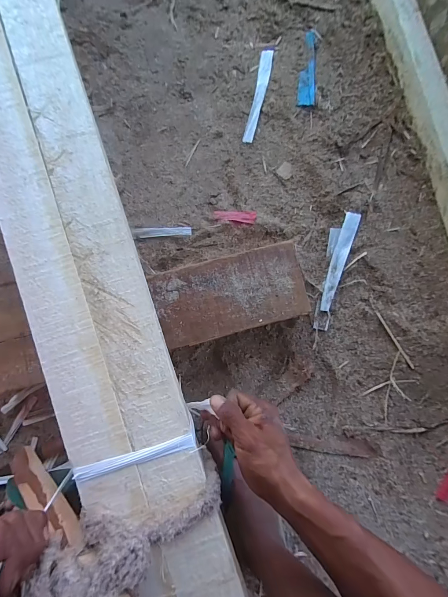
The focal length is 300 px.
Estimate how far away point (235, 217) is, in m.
0.542
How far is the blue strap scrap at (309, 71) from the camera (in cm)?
54.9
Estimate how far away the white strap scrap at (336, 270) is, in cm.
53.3
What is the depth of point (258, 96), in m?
0.558
